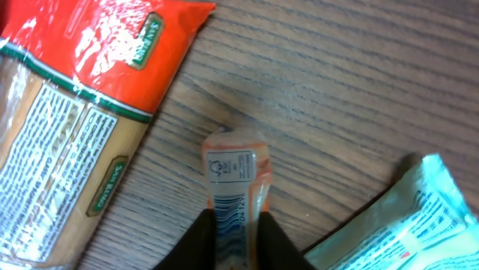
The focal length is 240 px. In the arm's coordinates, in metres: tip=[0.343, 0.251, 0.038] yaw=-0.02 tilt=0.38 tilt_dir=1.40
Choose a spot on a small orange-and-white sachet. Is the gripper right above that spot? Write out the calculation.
Small orange-and-white sachet: at (235, 172)
Going straight down, the gripper lands at: (236, 223)
Error right in the image ≈ -0.001 m
Error up in the image ≈ 0.021 m
Image right, in the arm's axes = (cos(yaw), sin(yaw)) = (cos(-0.02), sin(-0.02)) = (1.000, -0.020)
Image up, in the arm's axes = (-sin(yaw), cos(yaw)) = (0.020, 1.000)
Move = error right × image right + error up × image up = -0.001 × (1.000, -0.020) + 0.021 × (0.020, 1.000) = (-0.001, 0.021) m
New position = tip + move = (0.343, 0.251) + (-0.001, 0.021) = (0.342, 0.272) m
Length of the move = √((-0.001)² + 0.021²) = 0.021 m
Lined up (within 0.02 m)? 0.021 ≥ 0.02, so no
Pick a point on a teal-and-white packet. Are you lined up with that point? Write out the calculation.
Teal-and-white packet: at (408, 224)
Going straight down, the gripper lands at: (236, 223)
Error right in the image ≈ 0.082 m
Error up in the image ≈ -0.008 m
Image right, in the arm's axes = (cos(yaw), sin(yaw)) = (cos(-0.02), sin(-0.02)) = (1.000, -0.020)
Image up, in the arm's axes = (-sin(yaw), cos(yaw)) = (0.020, 1.000)
Move = error right × image right + error up × image up = 0.082 × (1.000, -0.020) + (-0.008) × (0.020, 1.000) = (0.082, -0.010) m
New position = tip + move = (0.343, 0.251) + (0.082, -0.010) = (0.425, 0.241) m
Length of the move = √(0.082² + (-0.010)²) = 0.083 m
Lined up (within 0.02 m)? 0.083 ≥ 0.02, so no
